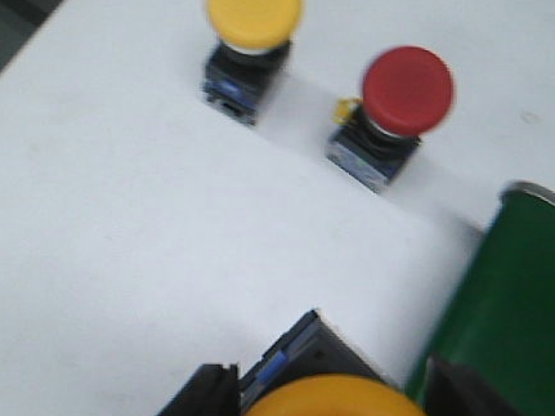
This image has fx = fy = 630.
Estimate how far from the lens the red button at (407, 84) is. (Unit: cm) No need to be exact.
25 centimeters

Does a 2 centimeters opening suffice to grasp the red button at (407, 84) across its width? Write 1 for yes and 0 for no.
0

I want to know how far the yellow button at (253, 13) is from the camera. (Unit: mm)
246 millimeters

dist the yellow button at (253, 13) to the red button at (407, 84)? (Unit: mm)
66 millimeters

